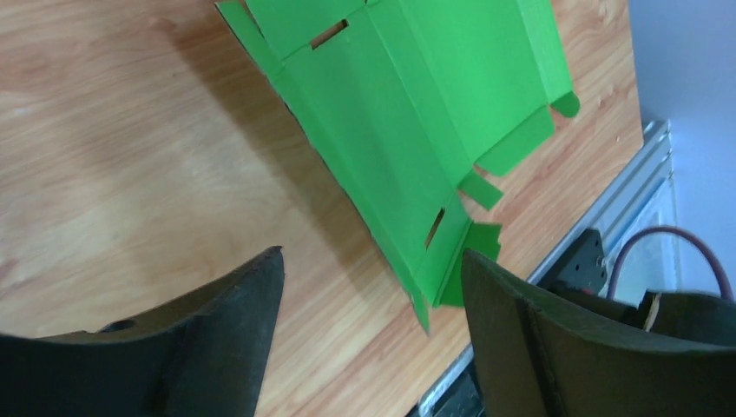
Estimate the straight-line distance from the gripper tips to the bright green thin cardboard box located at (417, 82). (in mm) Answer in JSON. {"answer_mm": 125}
